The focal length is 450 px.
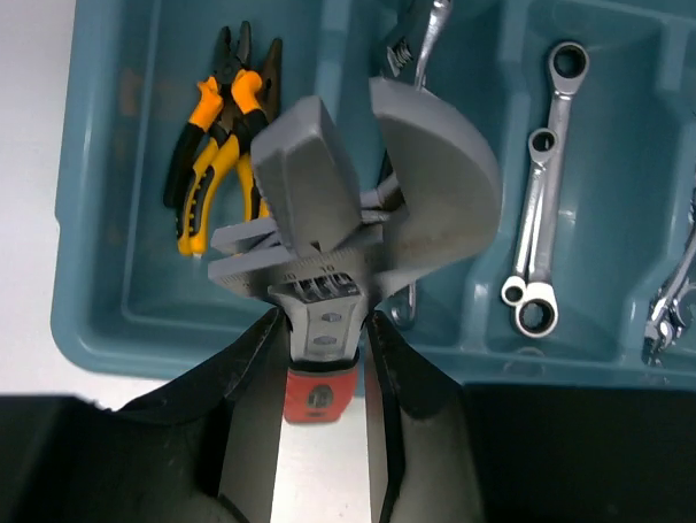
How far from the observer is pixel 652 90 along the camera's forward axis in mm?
323

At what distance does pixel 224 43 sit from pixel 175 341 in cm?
20.7

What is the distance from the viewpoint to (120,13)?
0.24m

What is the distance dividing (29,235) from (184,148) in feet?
0.44

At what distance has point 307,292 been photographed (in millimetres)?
117

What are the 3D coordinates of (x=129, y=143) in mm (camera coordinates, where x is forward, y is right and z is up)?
(268, -132, 71)

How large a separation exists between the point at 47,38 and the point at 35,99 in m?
0.04

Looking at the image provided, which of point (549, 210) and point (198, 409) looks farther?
point (549, 210)

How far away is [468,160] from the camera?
8.5cm

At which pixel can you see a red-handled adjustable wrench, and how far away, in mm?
[353, 204], 94 mm

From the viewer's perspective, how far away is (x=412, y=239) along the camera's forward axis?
0.324ft

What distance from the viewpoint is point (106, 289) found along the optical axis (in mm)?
258

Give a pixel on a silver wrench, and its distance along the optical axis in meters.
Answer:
[434,22], 0.283 meters

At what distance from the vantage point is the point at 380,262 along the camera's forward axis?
0.11 metres

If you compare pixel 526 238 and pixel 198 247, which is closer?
pixel 198 247

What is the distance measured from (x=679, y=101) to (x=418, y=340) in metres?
0.24

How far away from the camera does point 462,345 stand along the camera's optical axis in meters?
0.31

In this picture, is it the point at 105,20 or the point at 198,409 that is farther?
the point at 105,20

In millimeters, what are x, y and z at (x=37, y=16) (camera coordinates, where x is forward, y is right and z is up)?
(317, -222, 175)
